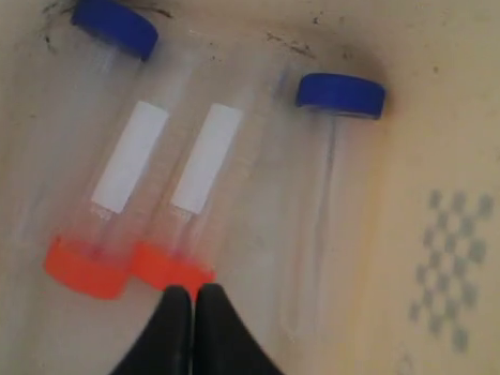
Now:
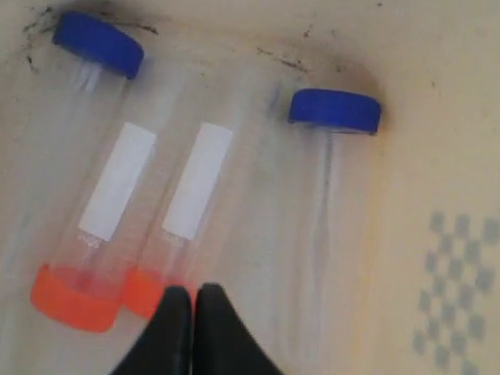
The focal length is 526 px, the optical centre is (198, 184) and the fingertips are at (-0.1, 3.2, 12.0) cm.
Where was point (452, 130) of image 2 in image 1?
[451, 112]
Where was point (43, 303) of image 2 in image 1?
[56, 271]
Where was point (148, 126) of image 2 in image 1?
[160, 106]
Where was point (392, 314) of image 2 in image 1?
[390, 287]
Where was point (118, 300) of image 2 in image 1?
[128, 270]
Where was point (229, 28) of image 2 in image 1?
[241, 13]
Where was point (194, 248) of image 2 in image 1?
[201, 222]
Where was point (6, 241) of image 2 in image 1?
[22, 211]
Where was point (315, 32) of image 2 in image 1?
[324, 19]
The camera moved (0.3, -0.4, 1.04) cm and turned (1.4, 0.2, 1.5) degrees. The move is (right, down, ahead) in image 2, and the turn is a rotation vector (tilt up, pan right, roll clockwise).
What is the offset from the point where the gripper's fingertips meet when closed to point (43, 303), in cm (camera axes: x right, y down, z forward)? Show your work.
Same point in image 1: (56, 271)
Lens distortion: small
Corrected for the turn = (56, 271) rotated by (-1.4, -0.2, -1.5) degrees = (56, 288)
Parallax in y = 288 - 303 = -15 px
Pixels from centre = 288 - 184 = 104 px
Depth = (focal length · move down - pixels from centre · move ahead) / parallax = (526 · (-0.4) - 104 · 1.04) / (-15) = (-210.4 - 108.16) / (-15) = -318.56 / (-15) = 21.2 cm
Right of the camera = (x - centre x) · depth / focal length = (43 - 198) · 21.2 / 526 = -6.2 cm
Down from the camera = (y - centre y) · depth / focal length = (303 - 184) · 21.2 / 526 = 4.8 cm
Offset = (right, down, depth) - fingertips = (-6.2, 4.8, 21.2) - (-0.1, 3.2, 12.0) = (-6.1, 1.6, 9.2) cm
Would closing now pinch that exact spot? no
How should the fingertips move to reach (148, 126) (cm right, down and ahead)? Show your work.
Same point in image 1: (160, 106)
Lens distortion: small
Corrected for the turn = (160, 106) rotated by (-1.4, -0.2, -1.5) degrees = (156, 120)
Parallax in x = 156 - 148 = 8 px, too small to triangulate
Depth ≈ 22.4 cm
Right of the camera = (x - centre x) · depth / focal length = (148 - 198) · 22.4 / 526 = -2.1 cm
Down from the camera = (y - centre y) · depth / focal length = (126 - 184) · 22.4 / 526 = -2.5 cm
Offset = (right, down, depth) - fingertips = (-2.1, -2.5, 22.4) - (-0.1, 3.2, 12.0) = (-2.0, -5.7, 10.4) cm
Would closing now pinch that exact spot? no
